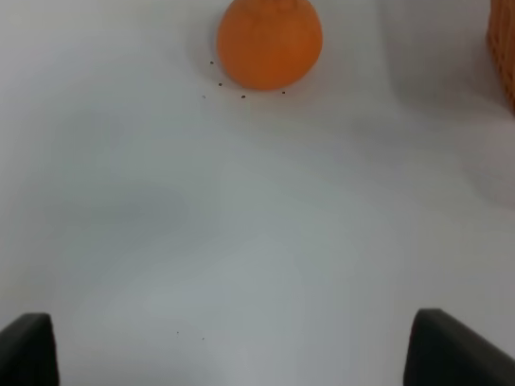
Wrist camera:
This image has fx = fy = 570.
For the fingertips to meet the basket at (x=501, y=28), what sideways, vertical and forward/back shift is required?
right by 223 mm, then up by 30 mm, then forward by 373 mm
